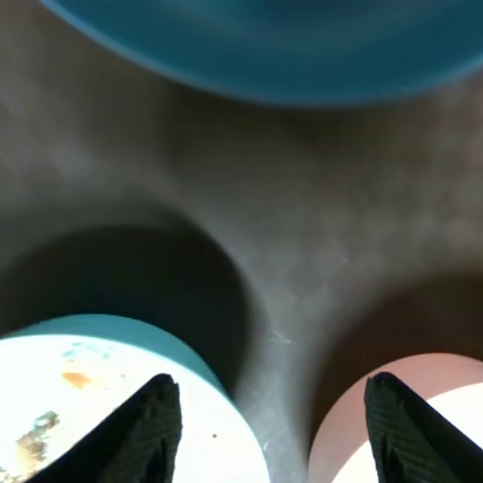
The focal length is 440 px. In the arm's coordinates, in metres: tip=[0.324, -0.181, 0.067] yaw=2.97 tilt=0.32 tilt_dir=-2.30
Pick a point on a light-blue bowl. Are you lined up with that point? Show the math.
Light-blue bowl: at (287, 52)
Going straight down, the gripper lands at: (232, 294)
Gap right in the picture ≈ 0.015 m
Gap up in the picture ≈ 0.084 m
Picture right, in the arm's axes = (cos(yaw), sin(yaw)) = (cos(2.97), sin(2.97)) = (-0.985, 0.171)
Picture up, in the arm's axes = (-sin(yaw), cos(yaw)) = (-0.171, -0.985)
Move = gap right × picture right + gap up × picture up = 0.015 × (-0.985, 0.171) + 0.084 × (-0.171, -0.985) = (-0.029, -0.080) m
Target = tip + move = (0.324, -0.181) + (-0.029, -0.080) = (0.295, -0.261) m
Distance to move = √((-0.029)² + (-0.080)²) = 0.085 m
Lined up (within 0.02 m)? 0.085 ≥ 0.02, so no
